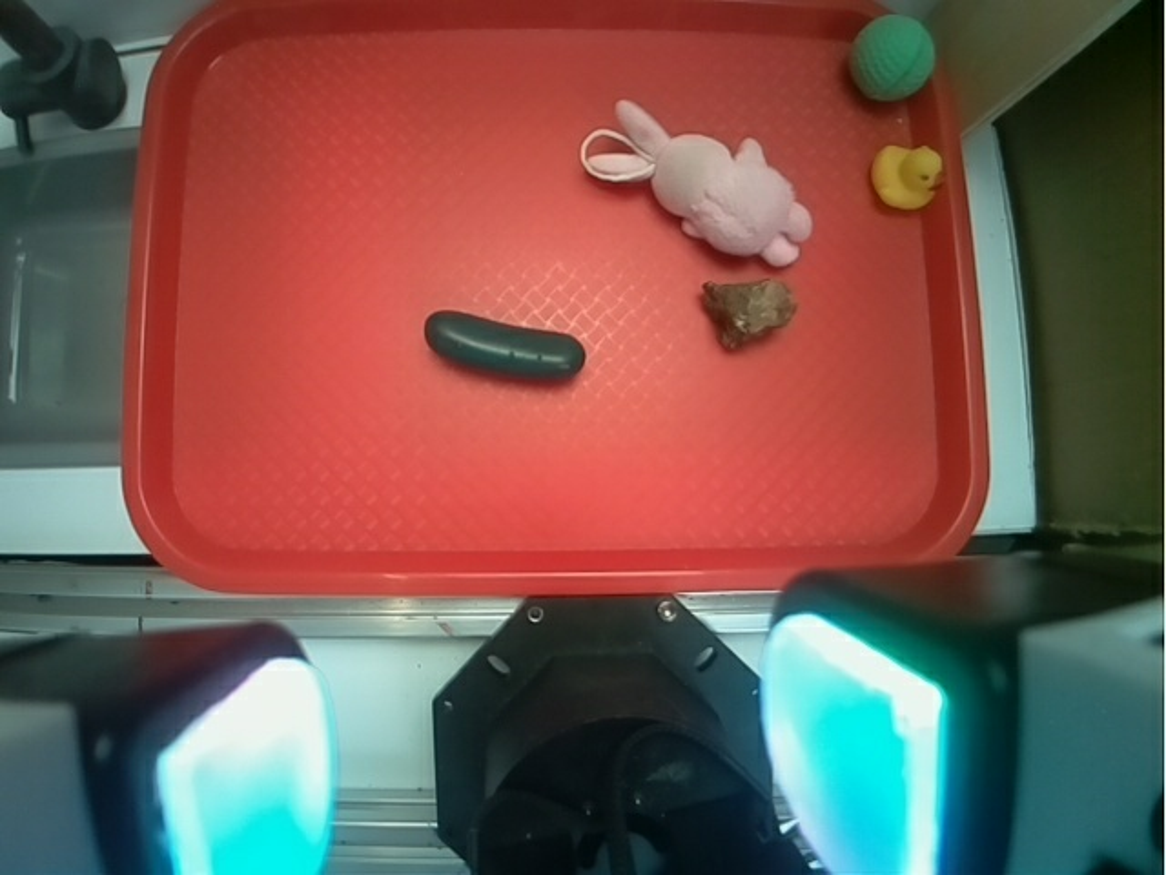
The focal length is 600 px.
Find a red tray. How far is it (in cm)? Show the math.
Pixel: (272, 493)
Edge pixels: (130, 298), (973, 298)
Apparent size = 973 - 130 = 843 px
Actual size: about 40.9 cm
Distance from the camera = focal length * actual size / apparent size = 600 * 40.9 / 843 = 29.1 cm
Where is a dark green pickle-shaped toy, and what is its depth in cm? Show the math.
Pixel: (505, 347)
Edge pixels: (425, 332), (582, 365)
Apparent size = sqrt((582 - 425)^2 + (365 - 332)^2) = 160 px
Actual size: about 7.3 cm
Distance from the camera = focal length * actual size / apparent size = 600 * 7.3 / 160 = 27.4 cm
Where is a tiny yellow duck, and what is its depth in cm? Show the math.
Pixel: (904, 174)
Edge pixels: (871, 176), (940, 179)
Apparent size = sqrt((940 - 871)^2 + (179 - 176)^2) = 69 px
Actual size: about 3.2 cm
Distance from the camera = focal length * actual size / apparent size = 600 * 3.2 / 69 = 27.8 cm
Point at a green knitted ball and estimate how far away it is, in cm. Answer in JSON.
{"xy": [893, 55], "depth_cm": 27.4}
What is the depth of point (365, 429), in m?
0.287
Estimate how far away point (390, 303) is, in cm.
29.1
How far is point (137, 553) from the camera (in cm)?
28.5
